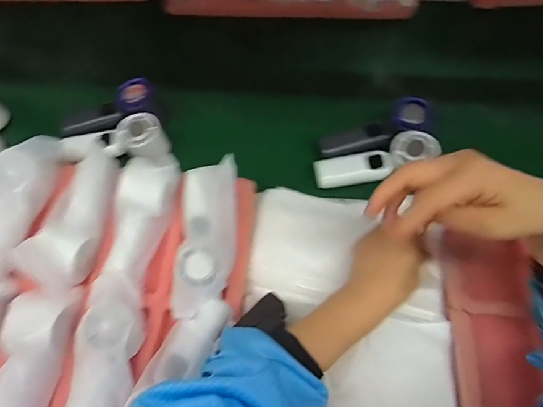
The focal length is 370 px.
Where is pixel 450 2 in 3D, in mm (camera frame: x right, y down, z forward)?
(314, -355, 680)

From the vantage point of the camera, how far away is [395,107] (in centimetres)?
53.2

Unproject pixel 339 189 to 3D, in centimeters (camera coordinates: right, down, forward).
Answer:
(9.3, -2.0, 52.5)

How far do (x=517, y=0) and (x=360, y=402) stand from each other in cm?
72.7

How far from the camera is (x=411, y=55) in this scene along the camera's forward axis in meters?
0.74

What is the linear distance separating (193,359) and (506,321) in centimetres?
34.8

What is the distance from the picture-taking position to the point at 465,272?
470 mm

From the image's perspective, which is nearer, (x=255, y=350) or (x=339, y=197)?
(x=255, y=350)

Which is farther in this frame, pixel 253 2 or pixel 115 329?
pixel 253 2

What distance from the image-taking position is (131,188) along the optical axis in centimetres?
43.5

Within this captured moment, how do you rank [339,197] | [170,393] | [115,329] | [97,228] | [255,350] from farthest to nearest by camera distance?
[339,197] > [97,228] > [115,329] > [255,350] > [170,393]

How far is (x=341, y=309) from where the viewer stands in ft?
1.30

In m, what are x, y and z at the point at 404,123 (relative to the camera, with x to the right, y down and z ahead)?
(0.178, -0.108, 0.516)

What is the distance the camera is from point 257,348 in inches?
13.40

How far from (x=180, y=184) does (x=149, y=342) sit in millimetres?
190

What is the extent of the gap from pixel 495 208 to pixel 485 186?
1.8cm

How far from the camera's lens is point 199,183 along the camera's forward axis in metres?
0.45

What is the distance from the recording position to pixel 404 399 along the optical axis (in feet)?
1.37

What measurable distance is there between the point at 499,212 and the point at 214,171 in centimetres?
29.5

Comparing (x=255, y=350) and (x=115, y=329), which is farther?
(x=115, y=329)

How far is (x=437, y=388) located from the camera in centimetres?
42.0

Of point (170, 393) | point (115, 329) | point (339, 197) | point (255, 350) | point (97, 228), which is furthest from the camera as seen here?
point (339, 197)

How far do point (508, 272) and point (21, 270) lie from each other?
55.8 cm
